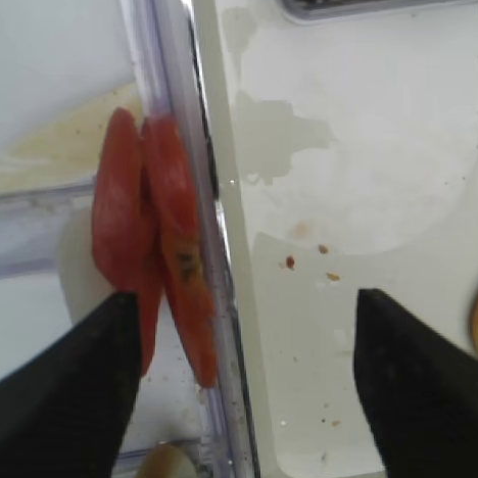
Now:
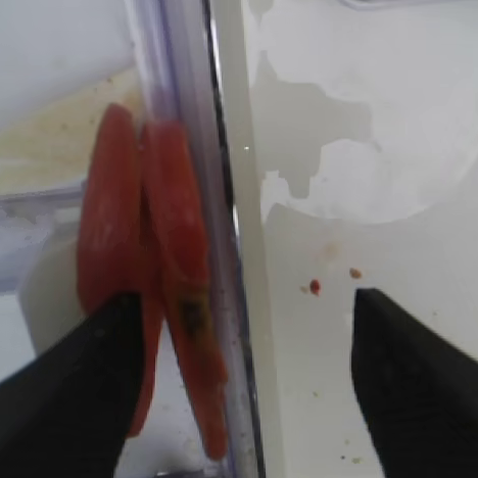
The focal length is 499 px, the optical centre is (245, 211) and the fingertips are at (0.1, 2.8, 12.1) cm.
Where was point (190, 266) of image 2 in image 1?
[185, 222]
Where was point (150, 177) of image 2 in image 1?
[150, 158]
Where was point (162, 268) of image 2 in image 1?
[160, 230]
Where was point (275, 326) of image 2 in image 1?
[258, 298]
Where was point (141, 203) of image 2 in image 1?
[141, 186]
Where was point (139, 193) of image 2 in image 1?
[140, 176]
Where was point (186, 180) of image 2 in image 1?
[180, 155]
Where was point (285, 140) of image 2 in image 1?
[260, 145]
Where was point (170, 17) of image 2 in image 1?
[162, 40]
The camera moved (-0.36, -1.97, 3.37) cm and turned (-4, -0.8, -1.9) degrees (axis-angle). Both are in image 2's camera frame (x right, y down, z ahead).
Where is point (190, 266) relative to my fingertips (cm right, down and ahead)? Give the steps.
In image 1: (185, 222)
Lens distortion: small
With the camera's turn undone = (185, 222) rotated by (4, 0.8, 1.9) degrees = (192, 185)
Disparity in y = 185 - 266 = -81 px
Pixels from centre = 185 - 211 = -26 px
Depth = (focal length * move down - pixels from centre * move ahead) / disparity = (499 * (-1.97) - (-26) * 3.37) / (-81) = (-983.03 - (-87.62)) / (-81) = -895.41 / (-81) = 11.1 cm
Right of the camera = (x - centre x) * depth / focal length = (190 - 245) * 11.1 / 499 = -1.2 cm
Down from the camera = (y - centre y) * depth / focal length = (266 - 211) * 11.1 / 499 = 1.2 cm
From the fingertips = (right, down, depth) - fingertips = (-1.2, 1.2, 11.1) - (0.1, 2.8, 12.1) = (-1.3, -1.6, -1.0) cm
If I closed now, would that point be between the fingertips? no
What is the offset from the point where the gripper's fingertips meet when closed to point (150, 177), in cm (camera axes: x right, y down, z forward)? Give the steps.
In image 1: (150, 158)
Lens distortion: small
With the camera's turn undone = (150, 158) rotated by (4, 0.8, 1.9) degrees = (159, 120)
Disparity in y = 120 - 177 = -57 px
Pixels from centre = 120 - 211 = -91 px
Depth = (focal length * move down - pixels from centre * move ahead) / disparity = (499 * (-1.97) - (-91) * 3.37) / (-57) = (-983.03 - (-306.67)) / (-57) = -676.36 / (-57) = 11.9 cm
Right of the camera = (x - centre x) * depth / focal length = (150 - 245) * 11.9 / 499 = -2.3 cm
Down from the camera = (y - centre y) * depth / focal length = (177 - 211) * 11.9 / 499 = -0.8 cm
From the fingertips = (right, down, depth) - fingertips = (-2.3, -0.8, 11.9) - (0.1, 2.8, 12.1) = (-2.4, -3.6, -0.2) cm
If I closed now, would that point be between the fingertips? no
